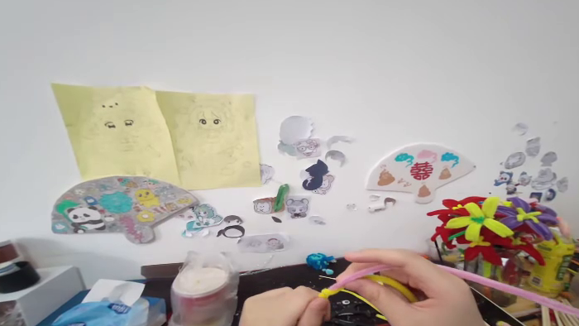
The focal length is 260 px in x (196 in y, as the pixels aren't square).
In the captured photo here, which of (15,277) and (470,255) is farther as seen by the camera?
(15,277)

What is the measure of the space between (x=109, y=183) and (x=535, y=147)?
120.8 centimetres

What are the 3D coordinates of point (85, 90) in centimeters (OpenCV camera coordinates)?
(-43.3, -19.5, 63.0)

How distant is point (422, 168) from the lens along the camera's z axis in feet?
2.378

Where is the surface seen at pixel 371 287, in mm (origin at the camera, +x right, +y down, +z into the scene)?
(59, 120, 170)

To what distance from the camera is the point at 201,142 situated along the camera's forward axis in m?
0.663

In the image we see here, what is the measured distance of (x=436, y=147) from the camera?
28.73 inches

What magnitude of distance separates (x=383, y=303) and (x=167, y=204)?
0.620 m

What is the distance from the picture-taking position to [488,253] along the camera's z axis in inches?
18.02

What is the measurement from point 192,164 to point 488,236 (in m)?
0.679

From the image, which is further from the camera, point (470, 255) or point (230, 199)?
point (230, 199)

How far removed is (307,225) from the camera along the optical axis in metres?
0.701

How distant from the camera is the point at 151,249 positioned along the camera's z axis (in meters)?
0.673

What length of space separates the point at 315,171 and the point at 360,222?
9.39 inches

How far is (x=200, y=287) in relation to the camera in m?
0.392

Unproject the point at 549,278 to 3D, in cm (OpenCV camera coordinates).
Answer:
(61.9, 36.3, 53.3)

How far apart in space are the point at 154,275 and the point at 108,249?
154 millimetres

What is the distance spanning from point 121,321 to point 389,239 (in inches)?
26.03

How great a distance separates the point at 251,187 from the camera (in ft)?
2.244

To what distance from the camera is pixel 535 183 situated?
2.606 ft
